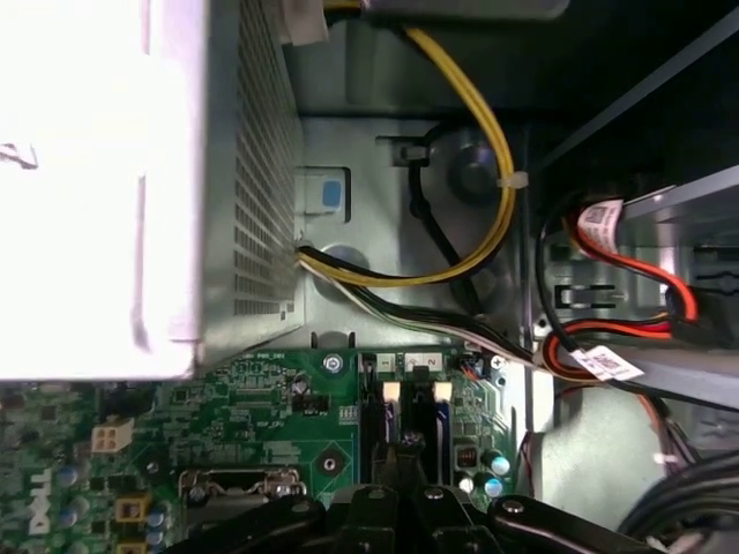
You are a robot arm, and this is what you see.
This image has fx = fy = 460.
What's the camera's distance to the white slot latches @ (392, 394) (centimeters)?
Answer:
19.4 cm
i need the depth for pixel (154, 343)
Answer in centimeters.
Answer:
5.9 cm
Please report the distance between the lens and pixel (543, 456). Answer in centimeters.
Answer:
21.6 cm
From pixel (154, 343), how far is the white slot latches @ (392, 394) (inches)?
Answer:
5.7 in
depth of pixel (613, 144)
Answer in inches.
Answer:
6.1 in
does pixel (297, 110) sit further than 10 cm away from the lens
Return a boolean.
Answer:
True
